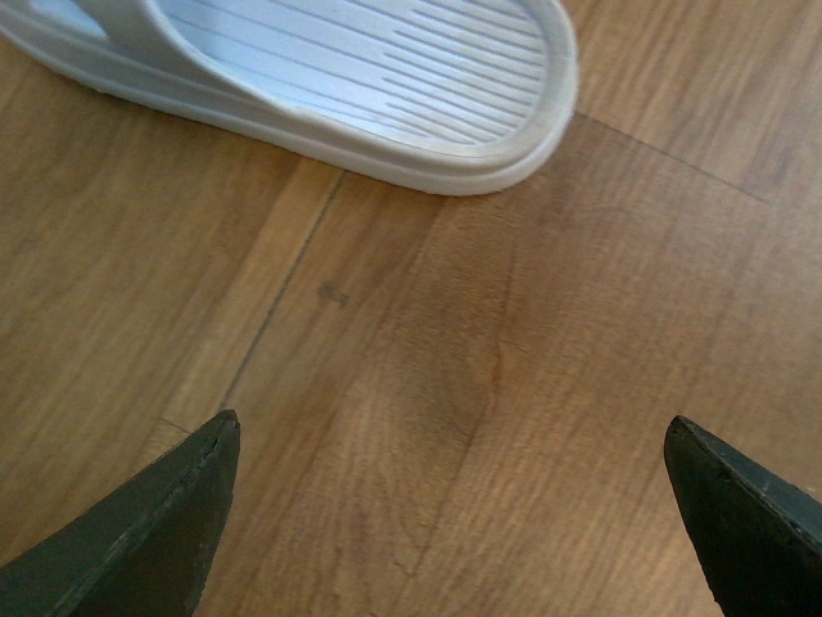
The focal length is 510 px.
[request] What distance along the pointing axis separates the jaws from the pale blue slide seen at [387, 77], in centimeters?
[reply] Roughly 13.0 centimeters
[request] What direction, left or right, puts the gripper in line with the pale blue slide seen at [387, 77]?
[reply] Left
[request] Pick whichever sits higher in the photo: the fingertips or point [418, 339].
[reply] Point [418, 339]
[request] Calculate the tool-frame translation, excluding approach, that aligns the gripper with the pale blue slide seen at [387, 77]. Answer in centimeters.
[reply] Left 1.7 centimeters, up 5.1 centimeters
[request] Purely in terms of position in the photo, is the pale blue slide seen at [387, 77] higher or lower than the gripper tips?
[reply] Higher
